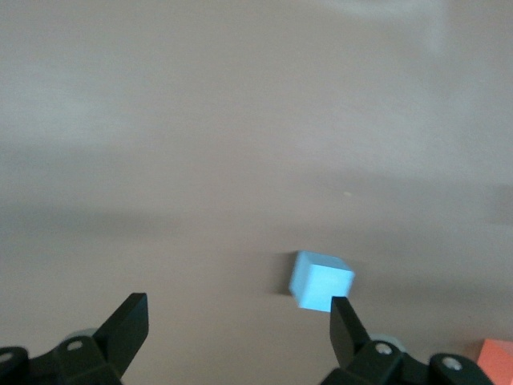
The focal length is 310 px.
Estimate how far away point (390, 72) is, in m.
0.422
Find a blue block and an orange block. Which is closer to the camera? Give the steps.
Blue block: pixel (323, 277), depth ≈ 39.5 cm
Orange block: pixel (495, 357), depth ≈ 47.9 cm
Depths: 39.5 < 47.9
Answer: blue block
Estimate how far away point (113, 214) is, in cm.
41.5
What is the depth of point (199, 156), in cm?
41.4
